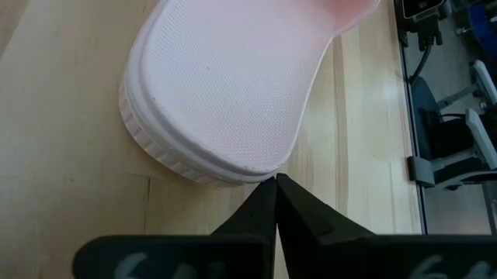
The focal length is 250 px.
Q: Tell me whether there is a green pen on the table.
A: No, there is no green pen on the table.
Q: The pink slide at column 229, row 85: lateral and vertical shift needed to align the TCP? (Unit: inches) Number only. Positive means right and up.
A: [-0.8, +1.6]
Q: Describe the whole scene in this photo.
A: A pale pink object with a textured, rounded surface and a ridged white edge rests on a light wooden tabletop. Black gripper parts reach in from the bottom of the view. Beyond the table's edge on the right, part of a chair and some dark equipment can be seen.
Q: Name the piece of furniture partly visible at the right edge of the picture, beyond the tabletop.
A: It looks like a chair with a dark seat and grey armrests.
